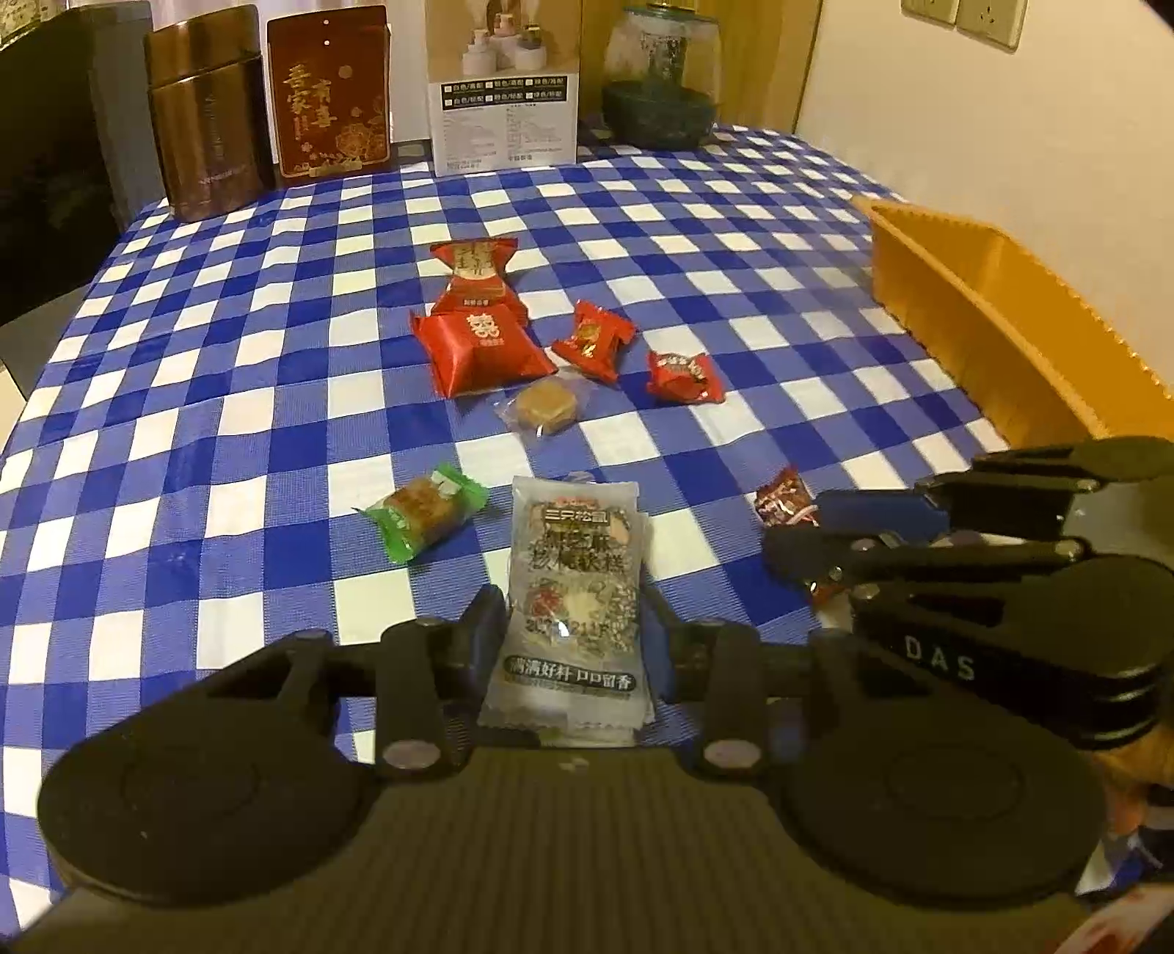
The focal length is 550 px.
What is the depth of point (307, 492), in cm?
20.2
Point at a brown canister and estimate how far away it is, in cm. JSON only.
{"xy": [205, 74], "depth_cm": 28.9}
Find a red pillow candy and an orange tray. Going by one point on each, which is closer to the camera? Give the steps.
Red pillow candy: at (475, 349), depth ≈ 23.0 cm
Orange tray: at (1021, 343), depth ≈ 20.6 cm
Depths: 20.6 < 23.0
Answer: orange tray
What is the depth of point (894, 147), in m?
0.510
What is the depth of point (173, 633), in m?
0.153
